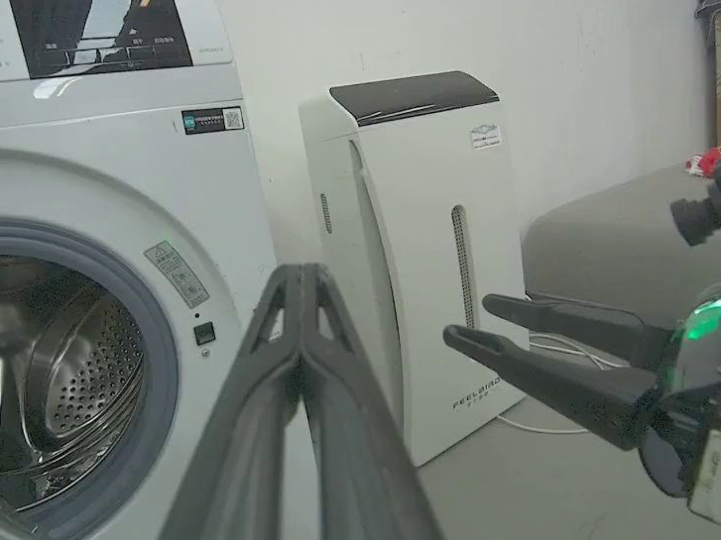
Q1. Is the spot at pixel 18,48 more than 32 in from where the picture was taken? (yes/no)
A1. No.

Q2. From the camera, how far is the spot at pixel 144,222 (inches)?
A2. 18.5 in.

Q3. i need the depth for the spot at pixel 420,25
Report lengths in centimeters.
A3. 119.3 cm.

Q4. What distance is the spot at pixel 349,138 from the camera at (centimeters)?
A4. 81.0 cm.

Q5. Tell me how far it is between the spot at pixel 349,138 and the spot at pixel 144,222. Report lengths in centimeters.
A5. 43.1 cm.

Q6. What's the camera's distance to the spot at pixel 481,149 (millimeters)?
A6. 957 mm.

